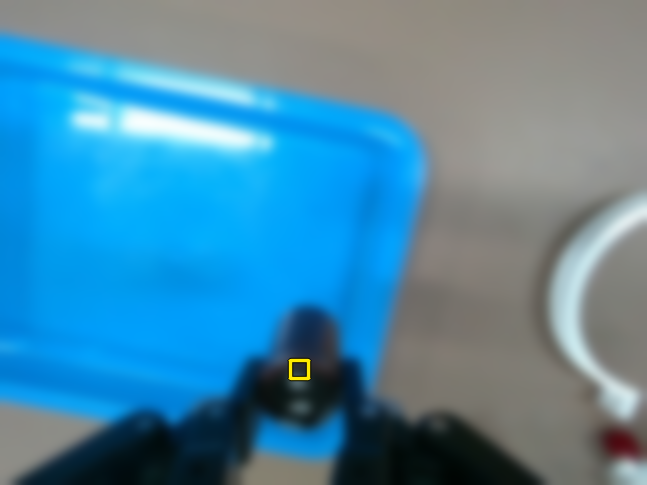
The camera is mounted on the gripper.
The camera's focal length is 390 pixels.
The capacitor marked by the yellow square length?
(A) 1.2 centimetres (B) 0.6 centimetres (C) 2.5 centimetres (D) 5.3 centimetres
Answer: D
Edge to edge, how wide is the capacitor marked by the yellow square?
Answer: 2.8 centimetres
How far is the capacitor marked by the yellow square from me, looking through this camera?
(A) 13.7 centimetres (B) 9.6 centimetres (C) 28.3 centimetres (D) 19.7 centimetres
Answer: A
